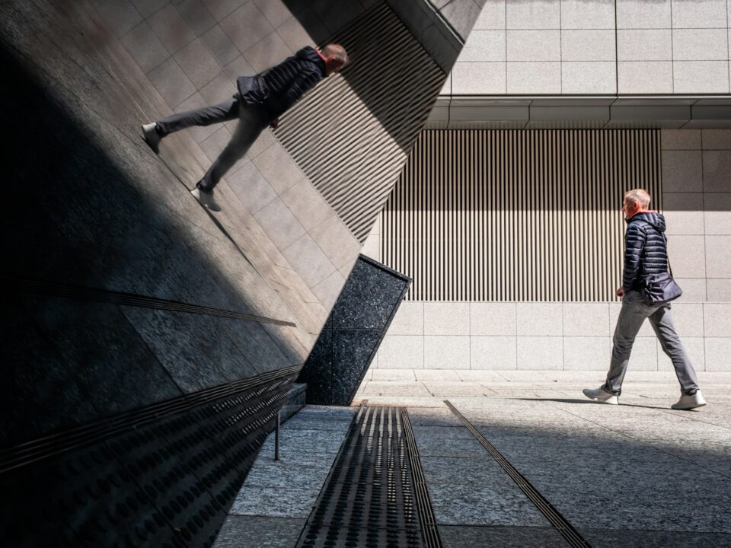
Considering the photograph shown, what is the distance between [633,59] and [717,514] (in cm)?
1225

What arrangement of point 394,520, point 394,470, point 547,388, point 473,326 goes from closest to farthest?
point 394,520 → point 394,470 → point 547,388 → point 473,326

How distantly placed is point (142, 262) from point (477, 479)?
1855 mm

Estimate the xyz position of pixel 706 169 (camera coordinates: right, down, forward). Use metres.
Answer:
(7.02, -2.16, 13.62)

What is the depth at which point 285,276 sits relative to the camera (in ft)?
6.40

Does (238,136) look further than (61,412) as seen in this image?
Yes

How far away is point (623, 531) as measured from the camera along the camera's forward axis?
1.90m

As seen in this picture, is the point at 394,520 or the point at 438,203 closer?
the point at 394,520

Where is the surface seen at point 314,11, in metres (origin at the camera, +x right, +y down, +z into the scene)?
(-0.12, -0.62, 1.56)

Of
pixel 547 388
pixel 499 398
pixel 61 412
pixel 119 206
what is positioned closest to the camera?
pixel 61 412

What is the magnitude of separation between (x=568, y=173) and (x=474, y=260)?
8.83 ft

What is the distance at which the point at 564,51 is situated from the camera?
12.7 m

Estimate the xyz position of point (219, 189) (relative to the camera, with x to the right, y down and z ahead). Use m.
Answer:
(-0.31, -0.18, 1.41)

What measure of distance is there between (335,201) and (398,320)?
10.9m

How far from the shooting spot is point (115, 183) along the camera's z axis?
109 centimetres

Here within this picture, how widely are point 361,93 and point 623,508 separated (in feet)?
5.16

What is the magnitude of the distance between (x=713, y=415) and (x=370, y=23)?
4641mm

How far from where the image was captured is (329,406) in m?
5.59

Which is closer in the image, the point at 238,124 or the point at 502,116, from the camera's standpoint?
the point at 238,124

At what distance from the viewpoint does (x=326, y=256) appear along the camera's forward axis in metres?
2.11

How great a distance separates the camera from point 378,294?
6.00 meters

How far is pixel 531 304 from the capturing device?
12906 mm

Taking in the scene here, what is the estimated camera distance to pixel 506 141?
13.9 metres
